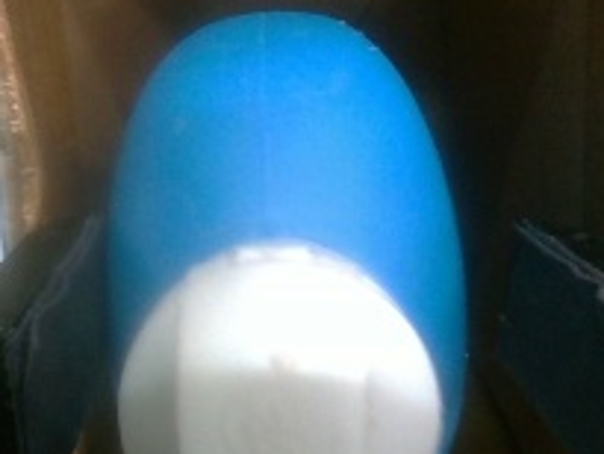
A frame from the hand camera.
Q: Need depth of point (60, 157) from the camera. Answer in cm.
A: 9.1 cm
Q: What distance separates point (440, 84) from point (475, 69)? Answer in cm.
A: 4.5 cm
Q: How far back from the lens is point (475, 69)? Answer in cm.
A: 18.5 cm
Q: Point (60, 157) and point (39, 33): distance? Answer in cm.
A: 2.4 cm
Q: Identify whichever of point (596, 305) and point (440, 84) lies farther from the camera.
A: point (440, 84)
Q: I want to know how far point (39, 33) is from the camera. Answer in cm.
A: 10.0 cm
